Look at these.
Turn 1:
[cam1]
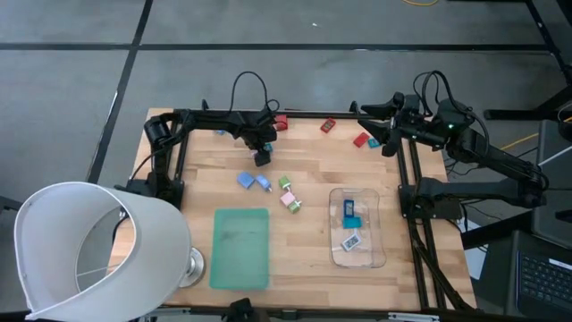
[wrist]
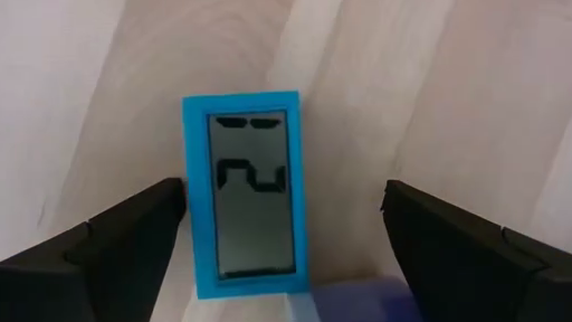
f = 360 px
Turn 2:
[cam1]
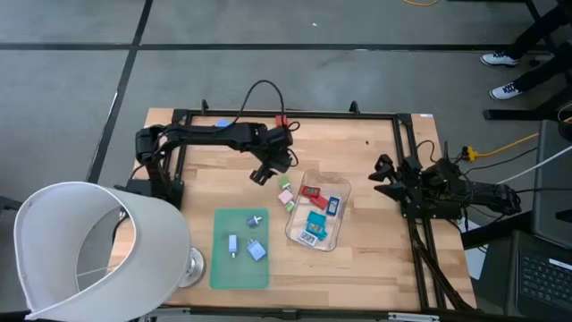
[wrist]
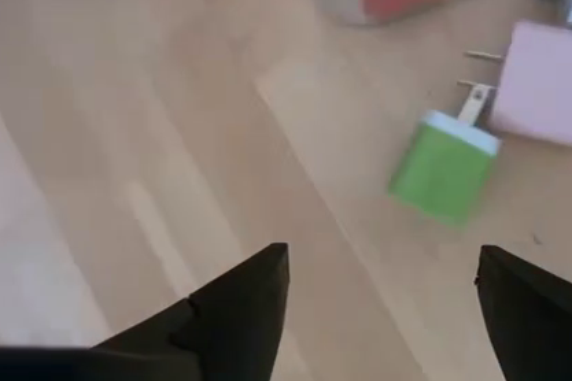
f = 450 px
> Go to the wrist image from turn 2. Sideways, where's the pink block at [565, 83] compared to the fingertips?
7.6 centimetres to the right.
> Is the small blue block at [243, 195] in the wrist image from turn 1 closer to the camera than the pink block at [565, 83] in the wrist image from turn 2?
Yep.
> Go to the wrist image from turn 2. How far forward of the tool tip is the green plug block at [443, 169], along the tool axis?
7.3 centimetres.
